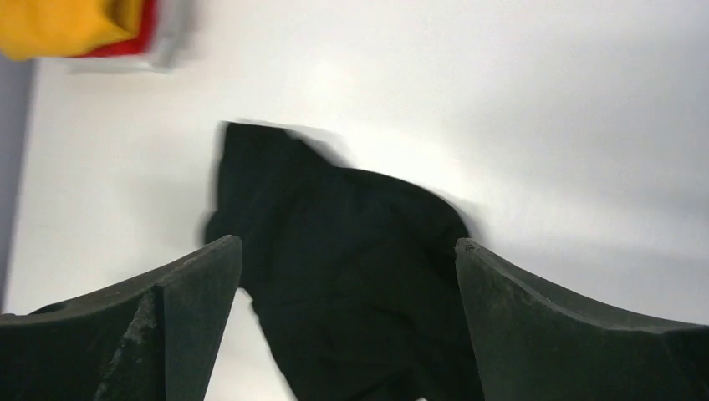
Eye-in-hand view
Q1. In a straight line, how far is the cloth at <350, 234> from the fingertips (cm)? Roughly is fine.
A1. 20 centimeters

